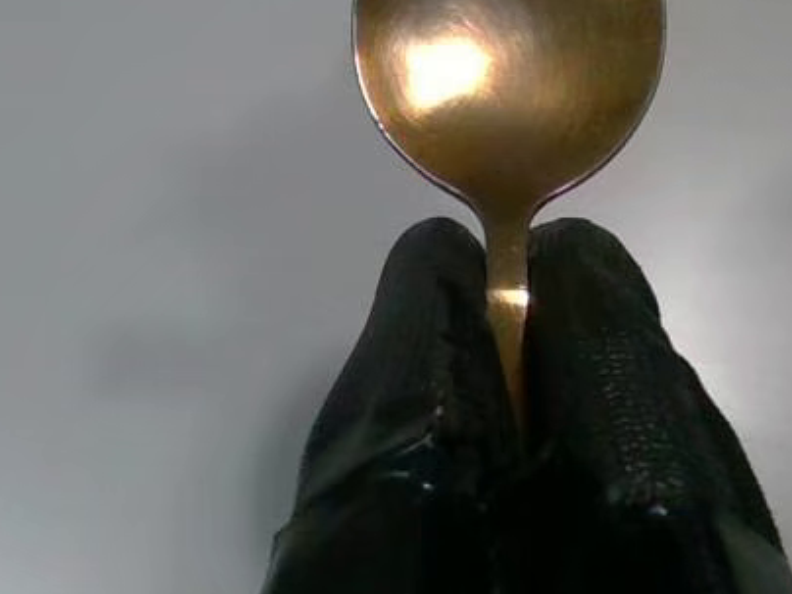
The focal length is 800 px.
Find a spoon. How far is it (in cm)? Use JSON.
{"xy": [504, 4], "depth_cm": 10.6}
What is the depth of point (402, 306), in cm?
8.1
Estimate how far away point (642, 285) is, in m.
0.094
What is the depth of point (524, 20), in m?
0.106
